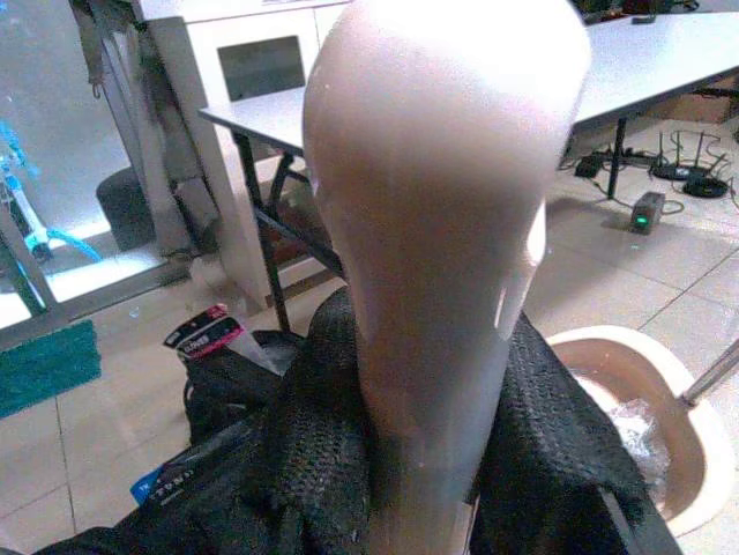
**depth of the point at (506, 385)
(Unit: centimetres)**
6 centimetres

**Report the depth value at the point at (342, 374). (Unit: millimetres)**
66 millimetres

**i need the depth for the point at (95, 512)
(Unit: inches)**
37 inches

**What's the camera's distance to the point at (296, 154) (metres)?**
0.64 metres

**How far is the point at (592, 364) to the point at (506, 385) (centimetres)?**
57 centimetres

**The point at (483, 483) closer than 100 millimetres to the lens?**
yes

